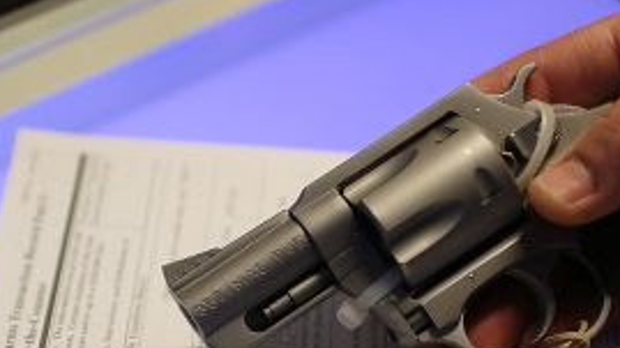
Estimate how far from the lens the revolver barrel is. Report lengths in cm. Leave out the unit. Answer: 44.4
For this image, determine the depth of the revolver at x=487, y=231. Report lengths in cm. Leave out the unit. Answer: 45.2
